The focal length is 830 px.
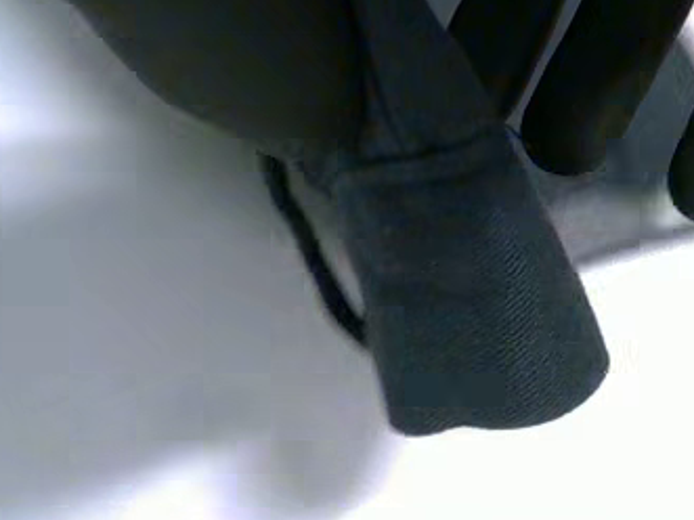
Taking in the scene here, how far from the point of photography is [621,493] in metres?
0.253

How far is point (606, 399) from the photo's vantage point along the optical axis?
0.269 meters

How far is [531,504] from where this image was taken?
0.745 feet

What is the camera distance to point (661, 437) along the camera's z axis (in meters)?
0.279

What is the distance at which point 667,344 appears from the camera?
12.19 inches

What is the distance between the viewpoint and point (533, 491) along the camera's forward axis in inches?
9.03

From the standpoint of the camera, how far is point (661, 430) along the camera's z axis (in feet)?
0.921
